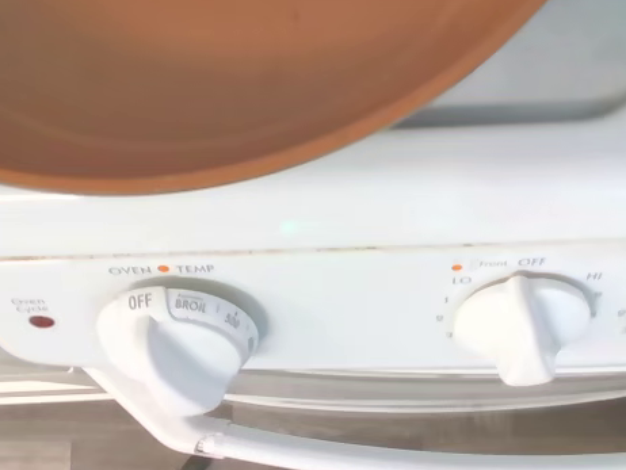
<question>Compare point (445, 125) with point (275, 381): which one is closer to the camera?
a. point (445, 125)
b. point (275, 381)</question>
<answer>a</answer>
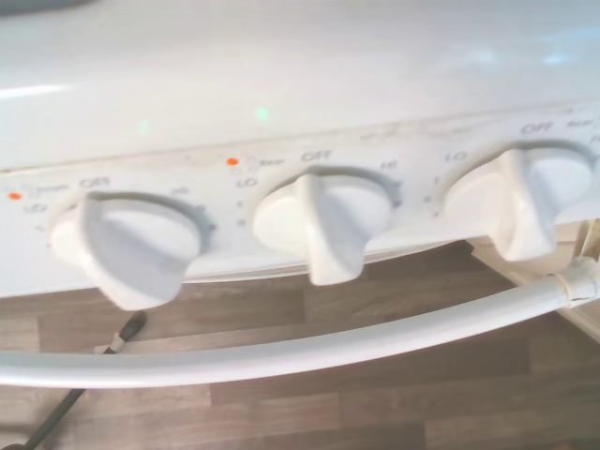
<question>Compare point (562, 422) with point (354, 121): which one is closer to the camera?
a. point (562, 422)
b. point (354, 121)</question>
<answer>b</answer>
